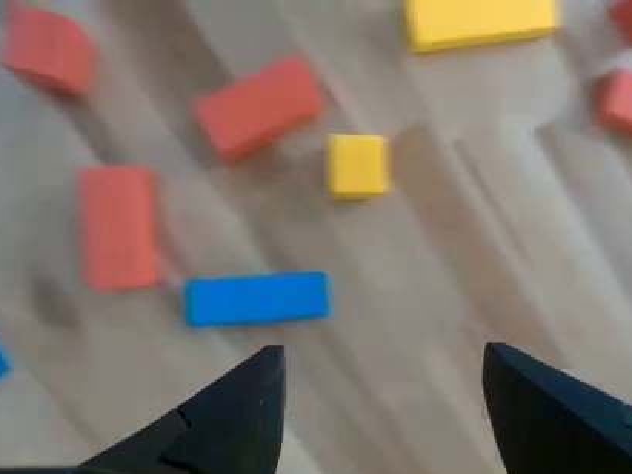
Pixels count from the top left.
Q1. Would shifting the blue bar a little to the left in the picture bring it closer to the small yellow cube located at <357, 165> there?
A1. no

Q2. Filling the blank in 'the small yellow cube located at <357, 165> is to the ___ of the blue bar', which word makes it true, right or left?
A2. right

